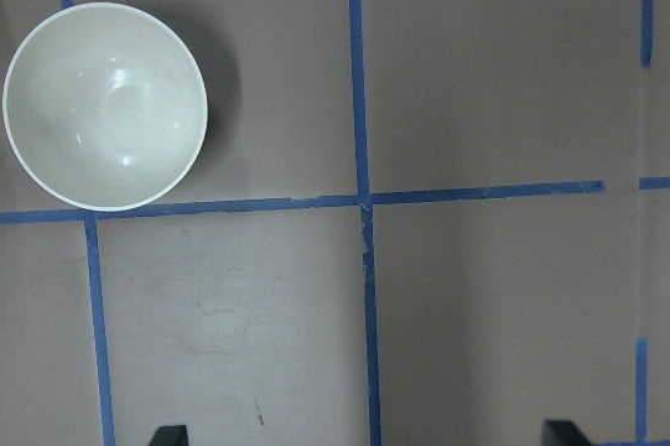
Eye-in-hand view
how far up or down should you move the gripper, in its own frame, to line up on the off-white bowl at pixel (107, 104) (inches)? Use a full sentence. For the arm to point straight at the off-white bowl at pixel (107, 104), its up/down shift in the gripper's own frame is 4.9 inches up.
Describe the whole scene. A flat greyish-brown surface is seen from above, marked with strips of blue tape that form a grid with some gaps on the right. An empty off-white bowl sits at the upper left, over some of the tape. Two dark tips, probably the gripper's fingers, poke in at the bottom edge.
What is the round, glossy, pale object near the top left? An off-white bowl
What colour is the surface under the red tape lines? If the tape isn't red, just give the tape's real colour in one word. Blue
How much more must the gripper move forward for its fingers to be level with the off-white bowl at pixel (107, 104) (inches)? Use a full sentence. Looking down the gripper's axis, the fingertips are behind the off-white bowl at pixel (107, 104) by 13.4 inches.
left or right of the jaws: the off-white bowl at pixel (107, 104)
Use a full sentence. Relative to my fingers, the off-white bowl at pixel (107, 104) is on my left.
